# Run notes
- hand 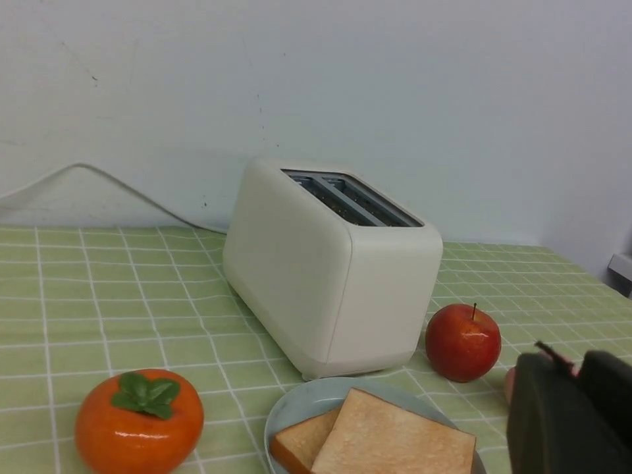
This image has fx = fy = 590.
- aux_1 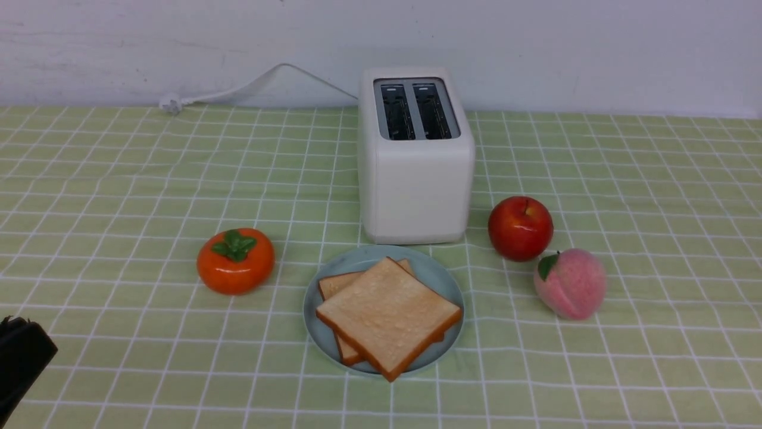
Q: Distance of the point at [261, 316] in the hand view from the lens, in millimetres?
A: 625 millimeters
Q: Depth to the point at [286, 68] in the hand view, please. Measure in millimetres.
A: 806 millimeters
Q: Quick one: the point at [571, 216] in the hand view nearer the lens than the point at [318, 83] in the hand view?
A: no
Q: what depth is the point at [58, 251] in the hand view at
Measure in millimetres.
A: 706 millimeters
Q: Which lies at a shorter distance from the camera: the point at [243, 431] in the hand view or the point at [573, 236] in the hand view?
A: the point at [243, 431] in the hand view
